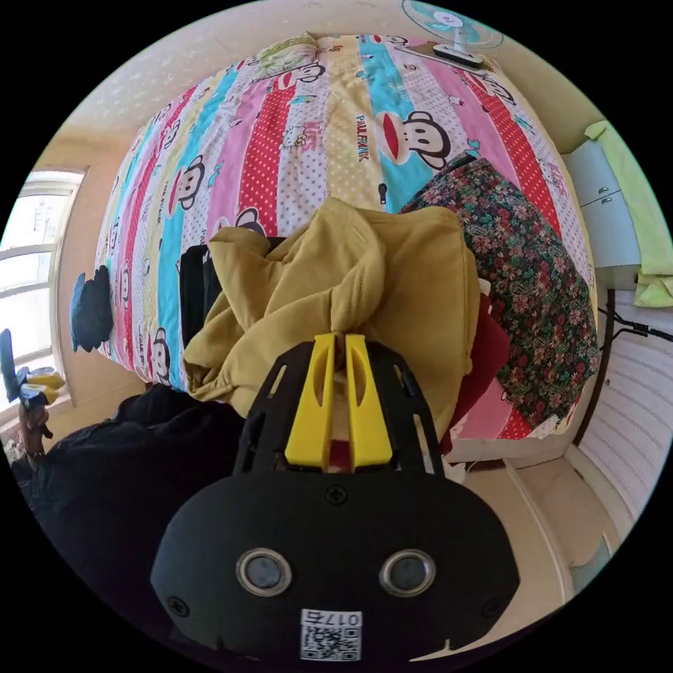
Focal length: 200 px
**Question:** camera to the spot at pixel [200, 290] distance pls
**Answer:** 322 millimeters, roughly.

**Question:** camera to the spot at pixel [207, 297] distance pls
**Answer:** 299 millimeters, roughly.

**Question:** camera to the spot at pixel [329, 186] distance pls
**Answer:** 284 millimeters, roughly.

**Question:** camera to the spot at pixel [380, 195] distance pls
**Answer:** 272 millimeters, roughly.

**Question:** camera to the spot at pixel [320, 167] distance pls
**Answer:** 278 millimeters, roughly.

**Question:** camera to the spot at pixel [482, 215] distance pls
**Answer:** 219 millimeters, roughly.

